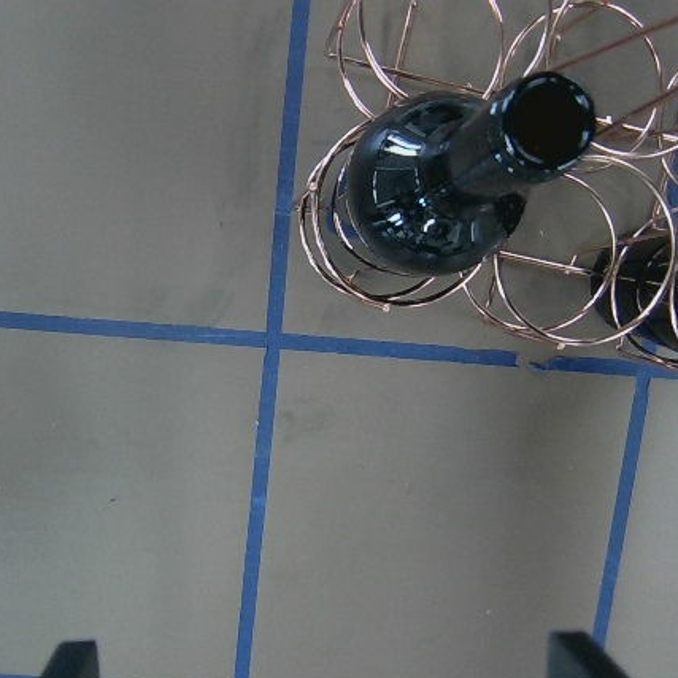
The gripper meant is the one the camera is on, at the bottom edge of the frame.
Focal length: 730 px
Projected onto the approach axis, the distance from the fingertips to the bottle at pixel (442,170) comes to 104 mm.
Looking through the wrist camera, the vertical separation between the gripper's forward line and the bottle at pixel (442,170) is 122 mm up.
Measured sideways from the fingers, the position of the bottle at pixel (442,170) is 49 mm right.
